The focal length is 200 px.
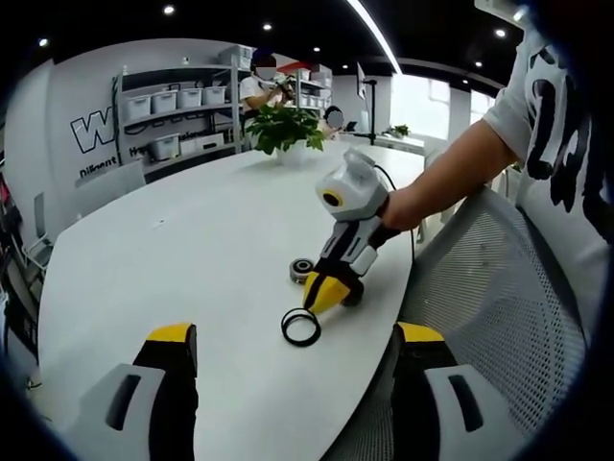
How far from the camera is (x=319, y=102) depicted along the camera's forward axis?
367.5 cm

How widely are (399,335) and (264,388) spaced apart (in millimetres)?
161

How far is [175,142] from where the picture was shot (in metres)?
1.835

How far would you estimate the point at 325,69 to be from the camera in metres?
3.622

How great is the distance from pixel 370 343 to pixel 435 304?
11.5cm

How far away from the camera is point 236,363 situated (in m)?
0.191

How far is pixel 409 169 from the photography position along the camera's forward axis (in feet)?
3.111

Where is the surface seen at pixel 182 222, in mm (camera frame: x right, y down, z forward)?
(-318, -31, 474)

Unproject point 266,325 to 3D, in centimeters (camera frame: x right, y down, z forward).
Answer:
(-4.7, 11.6, 24.0)

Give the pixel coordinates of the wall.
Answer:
(91,130)

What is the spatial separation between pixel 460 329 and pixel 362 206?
0.629ft

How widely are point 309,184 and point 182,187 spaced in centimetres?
52.8

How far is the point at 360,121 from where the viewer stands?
1912 mm

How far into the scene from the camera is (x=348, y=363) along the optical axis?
0.633 feet

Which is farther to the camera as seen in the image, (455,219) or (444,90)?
(444,90)

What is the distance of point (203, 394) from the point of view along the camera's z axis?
0.151 m

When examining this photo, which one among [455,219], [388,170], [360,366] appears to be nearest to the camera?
[360,366]

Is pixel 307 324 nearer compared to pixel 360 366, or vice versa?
pixel 360 366
